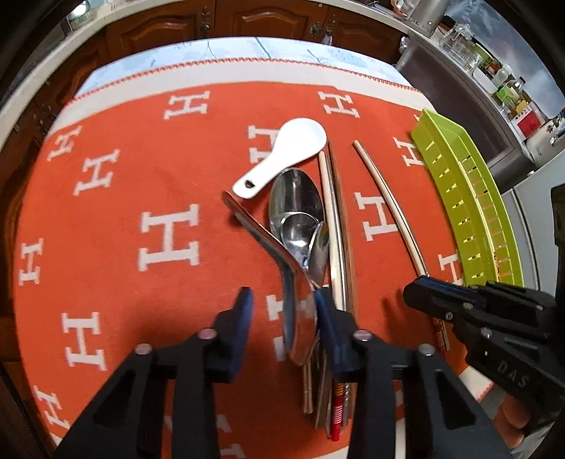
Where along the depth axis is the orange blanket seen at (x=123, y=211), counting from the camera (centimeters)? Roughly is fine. 14 centimeters.
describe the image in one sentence A gripper with black fingers is over a pile of spoons and chopsticks on a table with an orange-red patterned cloth, with a green slotted basket on the right and kitchen cabinets and a counter behind.
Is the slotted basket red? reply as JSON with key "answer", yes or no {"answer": "no"}
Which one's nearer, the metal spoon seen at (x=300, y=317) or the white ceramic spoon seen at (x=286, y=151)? The metal spoon.
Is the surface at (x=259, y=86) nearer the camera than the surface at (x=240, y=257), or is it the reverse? The surface at (x=240, y=257).
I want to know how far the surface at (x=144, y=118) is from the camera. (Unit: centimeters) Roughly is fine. 17 centimeters.
